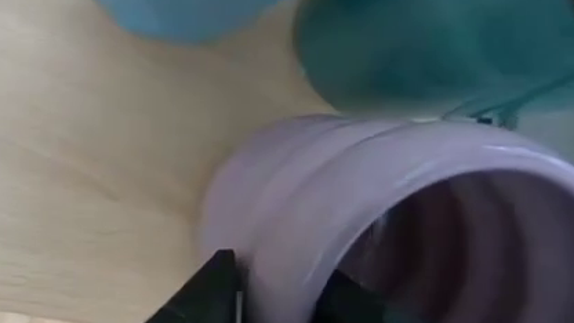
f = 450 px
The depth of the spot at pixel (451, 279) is 14.2 centimetres.
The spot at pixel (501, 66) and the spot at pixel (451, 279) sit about 6.3 centimetres from each other.
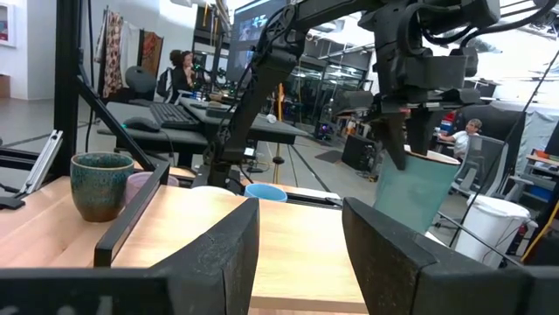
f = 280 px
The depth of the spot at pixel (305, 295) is 24.1 centimetres.
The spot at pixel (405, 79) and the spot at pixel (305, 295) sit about 25.4 centimetres from each other.
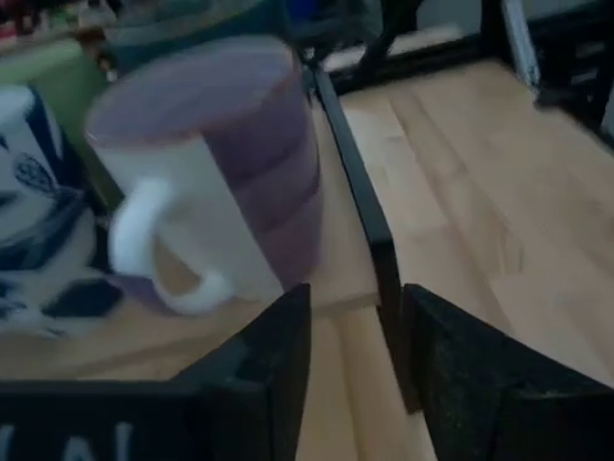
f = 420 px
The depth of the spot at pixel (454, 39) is 71.7 centimetres.
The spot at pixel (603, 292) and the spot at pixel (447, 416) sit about 32.9 centimetres from each other.
